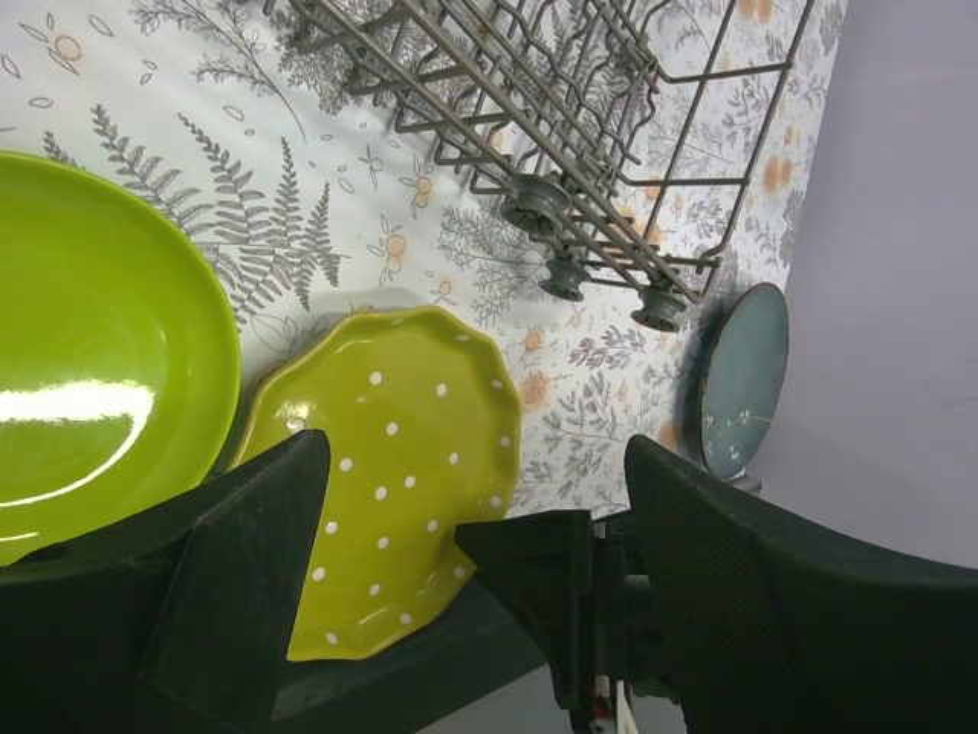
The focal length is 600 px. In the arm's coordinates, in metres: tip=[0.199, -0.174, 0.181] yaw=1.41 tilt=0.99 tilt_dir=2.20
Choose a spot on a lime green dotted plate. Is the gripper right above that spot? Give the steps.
Lime green dotted plate: at (408, 390)
Going straight down, the gripper lands at: (220, 357)
Offset right in the image: about 0.104 m
Offset up in the image: about -0.037 m
Image right, in the arm's axes = (cos(yaw), sin(yaw)) = (cos(1.41), sin(1.41)) = (0.160, 0.987)
Image up, in the arm's axes = (-sin(yaw), cos(yaw)) = (-0.987, 0.160)
Move = offset right * image right + offset up * image up = 0.104 * (0.160, 0.987) + (-0.037) * (-0.987, 0.160) = (0.053, 0.097) m
Target = tip + move = (0.199, -0.174) + (0.053, 0.097) = (0.252, -0.077) m
Distance to move = sqrt(0.053^2 + 0.097^2) = 0.111 m
Lined up (within 0.02 m)? 0.111 >= 0.02, so no
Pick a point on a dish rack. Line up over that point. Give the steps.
Dish rack: at (566, 75)
Going straight down, the gripper lands at: (220, 357)
Offset right in the image: about 0.219 m
Offset up in the image: about 0.140 m
Image right, in the arm's axes = (cos(yaw), sin(yaw)) = (cos(1.41), sin(1.41)) = (0.160, 0.987)
Image up, in the arm's axes = (-sin(yaw), cos(yaw)) = (-0.987, 0.160)
Move = offset right * image right + offset up * image up = 0.219 * (0.160, 0.987) + 0.140 * (-0.987, 0.160) = (-0.103, 0.239) m
Target = tip + move = (0.199, -0.174) + (-0.103, 0.239) = (0.096, 0.065) m
Distance to move = sqrt((-0.103)^2 + 0.239^2) = 0.260 m
Lined up already (within 0.02 m)? 0.260 >= 0.02, so no
